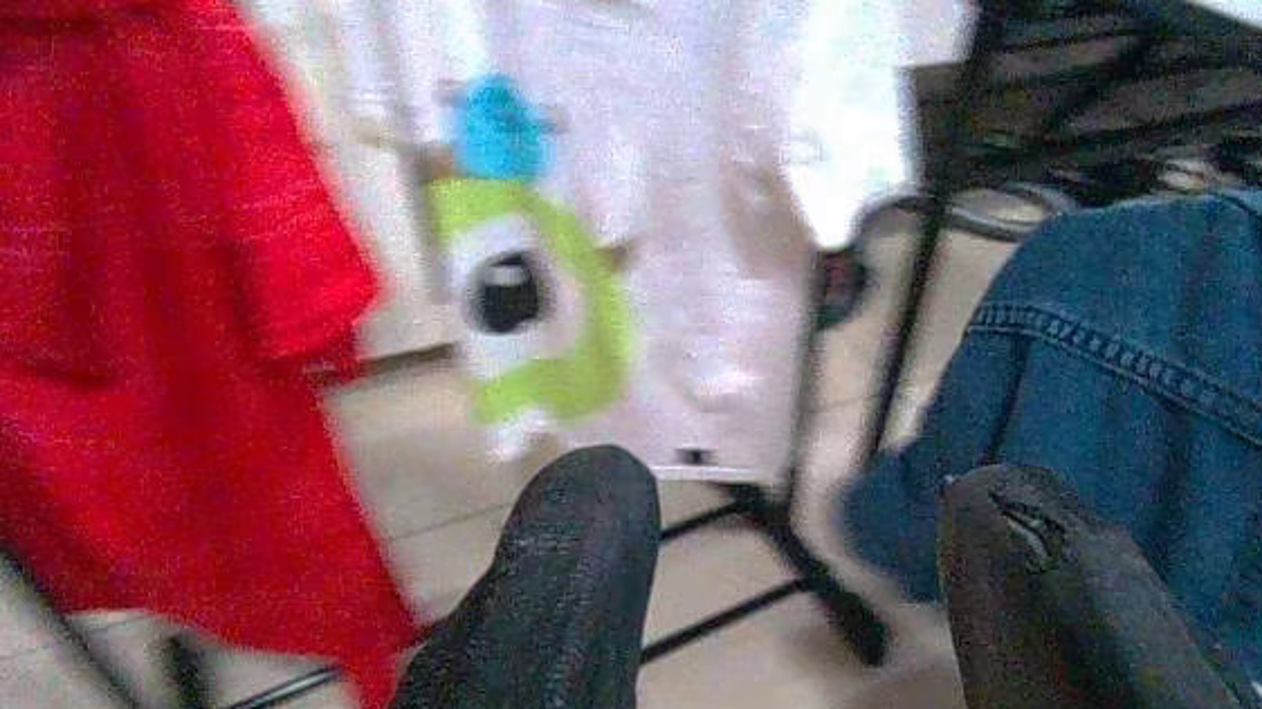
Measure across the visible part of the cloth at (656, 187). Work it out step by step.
Real span: about 37.1 cm
Opposite edges: (432, 187), (892, 187)
Span in the image = 892 - 432 = 460 px
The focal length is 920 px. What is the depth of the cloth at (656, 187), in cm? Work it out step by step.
Depth = focal length * real span / span in the image = 920 * 37.1 / 460 = 74.2 cm
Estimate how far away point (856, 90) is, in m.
0.629
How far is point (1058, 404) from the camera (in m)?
0.384
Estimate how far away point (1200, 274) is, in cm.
34.3
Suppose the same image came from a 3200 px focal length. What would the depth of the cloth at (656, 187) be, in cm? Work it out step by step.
Depth = focal length * real span / span in the image = 3200 * 37.1 / 460 = 258.1 cm
